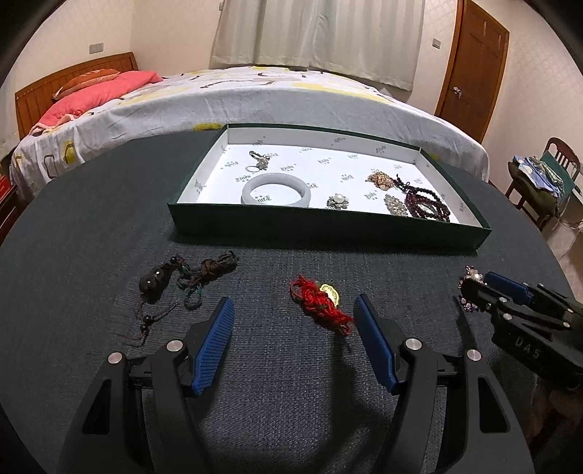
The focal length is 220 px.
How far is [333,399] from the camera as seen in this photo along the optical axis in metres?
0.104

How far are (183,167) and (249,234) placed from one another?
0.604 ft

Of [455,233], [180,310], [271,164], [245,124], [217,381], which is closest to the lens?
[217,381]

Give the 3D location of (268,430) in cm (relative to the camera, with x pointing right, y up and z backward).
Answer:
(-1.4, -10.1, -8.9)

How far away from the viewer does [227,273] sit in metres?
0.159

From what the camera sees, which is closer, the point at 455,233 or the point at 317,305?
the point at 317,305

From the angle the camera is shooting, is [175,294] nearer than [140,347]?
No

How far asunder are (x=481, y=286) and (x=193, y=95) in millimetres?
620

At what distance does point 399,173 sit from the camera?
305 mm

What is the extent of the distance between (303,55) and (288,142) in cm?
158.0

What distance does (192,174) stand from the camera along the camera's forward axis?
197mm

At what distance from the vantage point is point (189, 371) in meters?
0.061

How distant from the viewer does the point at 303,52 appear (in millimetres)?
1231

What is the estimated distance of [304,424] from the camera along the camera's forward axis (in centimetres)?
9.3

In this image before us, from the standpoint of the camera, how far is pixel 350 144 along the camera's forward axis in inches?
12.74

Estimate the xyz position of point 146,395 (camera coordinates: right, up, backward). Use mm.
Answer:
(-89, -91, -88)

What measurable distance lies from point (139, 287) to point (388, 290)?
18.5 centimetres
